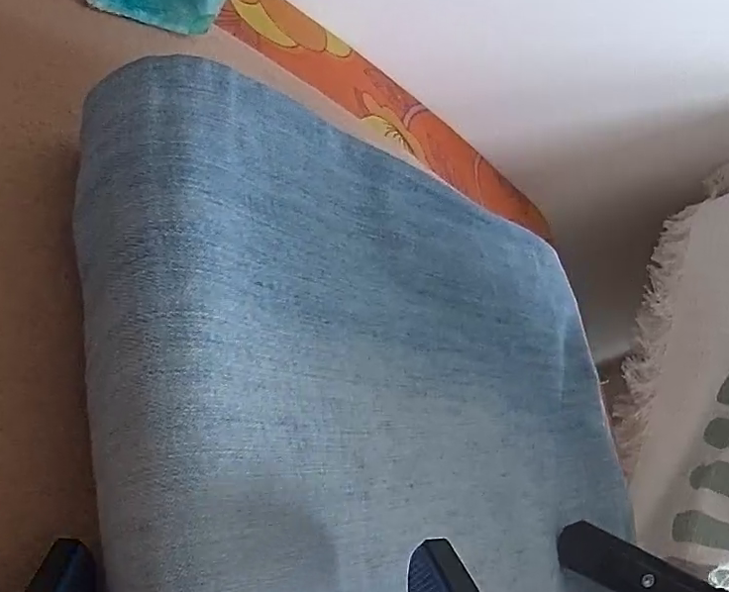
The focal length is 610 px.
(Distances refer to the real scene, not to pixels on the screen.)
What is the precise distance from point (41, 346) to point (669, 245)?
0.546 meters

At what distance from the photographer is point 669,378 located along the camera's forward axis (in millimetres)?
494

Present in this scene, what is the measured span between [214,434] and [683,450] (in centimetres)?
51.8

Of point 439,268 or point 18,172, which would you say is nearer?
point 18,172

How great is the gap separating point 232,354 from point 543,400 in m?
0.146

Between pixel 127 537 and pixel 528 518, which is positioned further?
pixel 528 518

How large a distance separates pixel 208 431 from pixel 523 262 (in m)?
0.172

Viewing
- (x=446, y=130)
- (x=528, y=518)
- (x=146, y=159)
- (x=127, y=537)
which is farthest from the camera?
(x=446, y=130)

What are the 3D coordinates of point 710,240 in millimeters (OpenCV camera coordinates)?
(322, -62, 499)

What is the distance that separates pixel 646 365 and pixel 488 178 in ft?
0.704

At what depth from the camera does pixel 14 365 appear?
4.34 inches

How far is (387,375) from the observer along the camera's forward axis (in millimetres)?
155

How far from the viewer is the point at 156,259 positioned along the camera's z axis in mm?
109

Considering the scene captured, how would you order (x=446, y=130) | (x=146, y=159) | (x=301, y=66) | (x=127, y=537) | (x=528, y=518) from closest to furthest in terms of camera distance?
(x=127, y=537) < (x=146, y=159) < (x=528, y=518) < (x=301, y=66) < (x=446, y=130)

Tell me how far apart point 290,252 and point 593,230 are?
572 mm

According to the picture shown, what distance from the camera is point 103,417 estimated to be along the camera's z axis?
0.099 meters

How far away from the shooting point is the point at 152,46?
19.8 cm

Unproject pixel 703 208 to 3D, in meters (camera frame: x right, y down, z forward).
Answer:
(0.326, -0.094, 0.517)

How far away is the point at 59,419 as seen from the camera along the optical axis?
4.47 inches

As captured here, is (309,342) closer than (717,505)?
Yes

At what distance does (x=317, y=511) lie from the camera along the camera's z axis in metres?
0.115

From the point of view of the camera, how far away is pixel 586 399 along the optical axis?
0.808 feet

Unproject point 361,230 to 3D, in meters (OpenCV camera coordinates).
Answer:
(-0.001, -0.018, 0.168)
